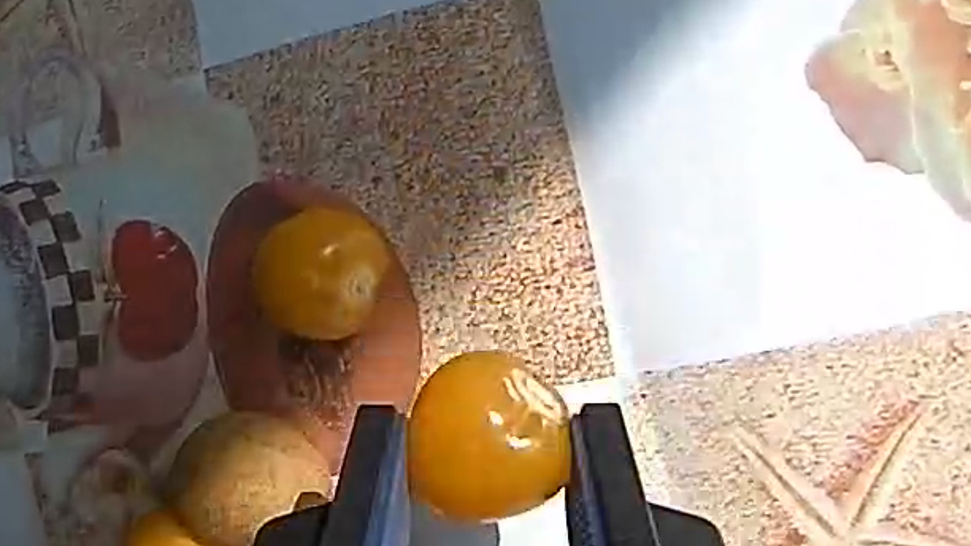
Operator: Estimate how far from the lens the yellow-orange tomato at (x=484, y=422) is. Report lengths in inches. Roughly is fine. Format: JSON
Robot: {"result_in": 4}
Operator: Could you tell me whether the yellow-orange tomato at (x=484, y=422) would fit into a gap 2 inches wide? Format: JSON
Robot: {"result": true}
